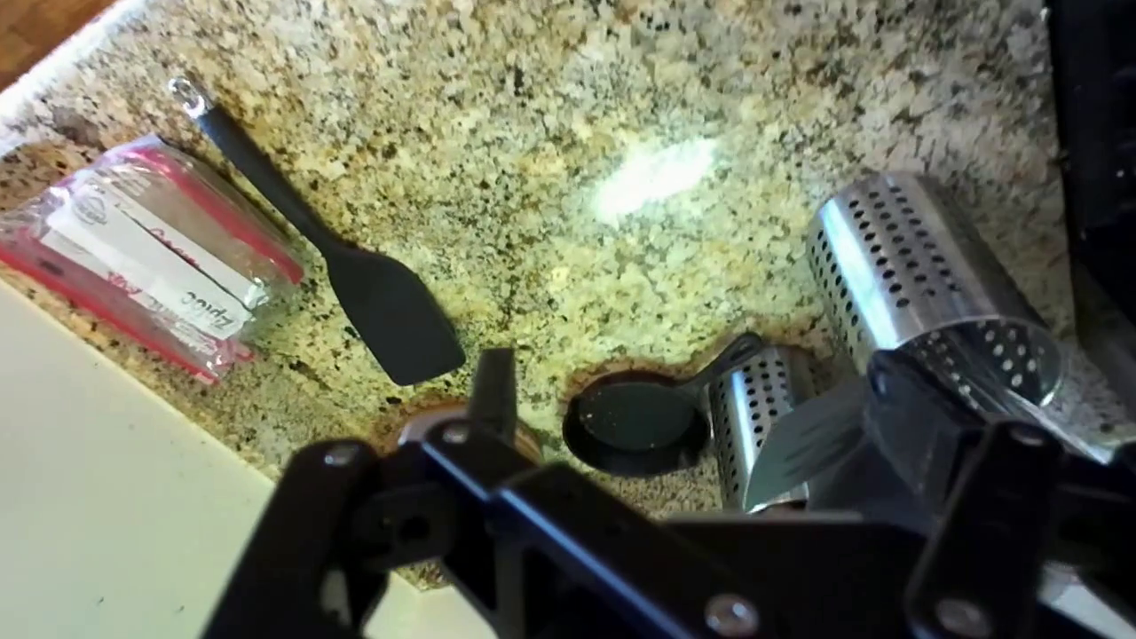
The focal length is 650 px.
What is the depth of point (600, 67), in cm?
48.1
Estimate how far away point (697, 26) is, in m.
0.458
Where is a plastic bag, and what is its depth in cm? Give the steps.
Location: (151, 256)
Edge pixels: (107, 320), (201, 161)
Span in pixels = sqrt((201 - 107)^2 + (320 - 161)^2) = 185 px
Actual span: about 15.8 cm
Depth = focal length * actual span / span in pixels = 650 * 15.8 / 185 = 55.5 cm
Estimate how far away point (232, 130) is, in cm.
52.6
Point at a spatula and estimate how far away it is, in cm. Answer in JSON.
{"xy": [390, 311], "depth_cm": 63.9}
